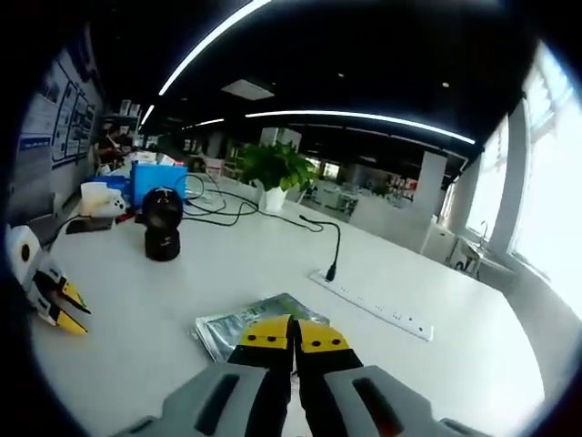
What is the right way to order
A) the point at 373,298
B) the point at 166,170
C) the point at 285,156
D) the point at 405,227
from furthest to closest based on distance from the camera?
1. the point at 405,227
2. the point at 285,156
3. the point at 166,170
4. the point at 373,298

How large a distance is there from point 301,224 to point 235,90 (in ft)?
13.775

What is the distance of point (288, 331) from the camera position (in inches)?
3.41

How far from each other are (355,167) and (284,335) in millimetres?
5506

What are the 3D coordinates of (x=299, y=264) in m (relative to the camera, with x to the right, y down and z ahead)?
(-0.005, 0.096, 0.452)

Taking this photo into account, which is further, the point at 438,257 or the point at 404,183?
the point at 404,183

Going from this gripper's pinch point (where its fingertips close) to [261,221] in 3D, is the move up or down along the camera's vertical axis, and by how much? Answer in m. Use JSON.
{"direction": "up", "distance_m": 0.064}

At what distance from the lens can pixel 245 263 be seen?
391 millimetres

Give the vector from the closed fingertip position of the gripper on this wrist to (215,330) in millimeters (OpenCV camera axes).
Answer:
(-116, 74, 65)

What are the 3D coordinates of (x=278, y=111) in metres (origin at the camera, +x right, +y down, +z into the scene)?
(-0.574, -2.782, 4.160)

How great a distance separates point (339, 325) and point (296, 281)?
131mm

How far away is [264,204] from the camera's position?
855 mm

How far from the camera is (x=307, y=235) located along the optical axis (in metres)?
0.664

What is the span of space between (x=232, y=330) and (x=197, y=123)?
650.4 centimetres

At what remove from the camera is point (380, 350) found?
227mm

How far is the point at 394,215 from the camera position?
0.933 meters

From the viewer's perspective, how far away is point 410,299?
15.21 inches

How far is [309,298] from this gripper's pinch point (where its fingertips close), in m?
0.222

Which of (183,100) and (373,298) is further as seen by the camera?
(183,100)

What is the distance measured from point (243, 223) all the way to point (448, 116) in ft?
11.588

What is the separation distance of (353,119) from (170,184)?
4662 millimetres

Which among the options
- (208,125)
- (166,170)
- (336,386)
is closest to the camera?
(336,386)

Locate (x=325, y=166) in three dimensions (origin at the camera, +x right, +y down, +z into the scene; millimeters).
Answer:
(677, -1694, 5435)

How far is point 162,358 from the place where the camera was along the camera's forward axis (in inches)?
5.17

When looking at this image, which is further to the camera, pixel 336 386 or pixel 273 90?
pixel 273 90

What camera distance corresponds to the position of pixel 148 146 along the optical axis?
4113mm

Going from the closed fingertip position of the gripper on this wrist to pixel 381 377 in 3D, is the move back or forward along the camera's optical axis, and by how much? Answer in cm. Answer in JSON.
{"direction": "back", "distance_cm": 8.2}
